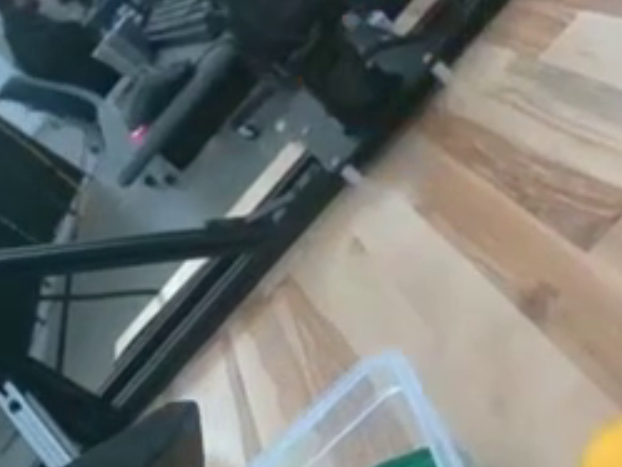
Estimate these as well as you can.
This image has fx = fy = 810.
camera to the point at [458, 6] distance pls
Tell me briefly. Estimated at 68.1 centimeters.
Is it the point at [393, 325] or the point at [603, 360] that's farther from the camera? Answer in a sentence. The point at [393, 325] is further.
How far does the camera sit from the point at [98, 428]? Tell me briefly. Close to 69.7 centimeters.
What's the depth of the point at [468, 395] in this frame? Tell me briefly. Looks like 40.4 centimeters.
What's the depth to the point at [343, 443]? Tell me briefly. Around 45.7 centimeters.
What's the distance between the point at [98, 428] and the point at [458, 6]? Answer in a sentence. It comes to 46.8 centimeters.
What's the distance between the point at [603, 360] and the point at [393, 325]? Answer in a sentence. I get 16.4 centimeters.
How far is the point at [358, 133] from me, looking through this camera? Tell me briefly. Approximately 66.6 centimeters.
